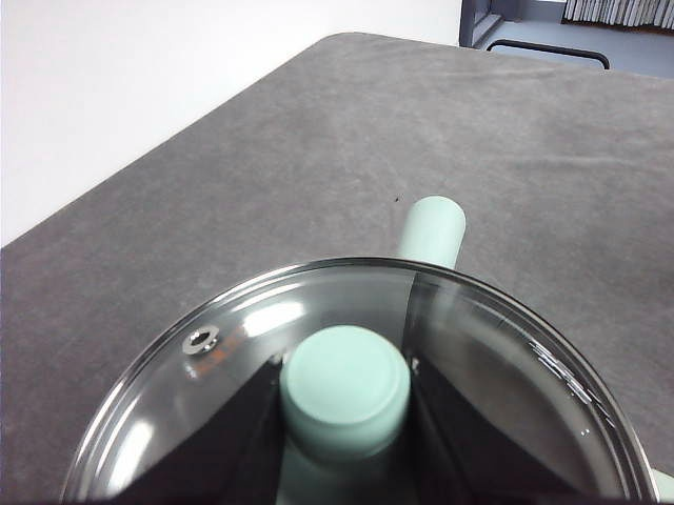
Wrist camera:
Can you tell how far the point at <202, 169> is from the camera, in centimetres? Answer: Looks like 50.7 centimetres.
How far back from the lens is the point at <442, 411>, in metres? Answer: It's roughly 0.088 metres from the lens.
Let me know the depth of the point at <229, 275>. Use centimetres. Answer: I'd estimate 39.1 centimetres.
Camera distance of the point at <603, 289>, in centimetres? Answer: Close to 36.1 centimetres.
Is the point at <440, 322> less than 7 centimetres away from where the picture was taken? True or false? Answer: false
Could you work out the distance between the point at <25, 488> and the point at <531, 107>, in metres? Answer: It's about 0.586 metres.
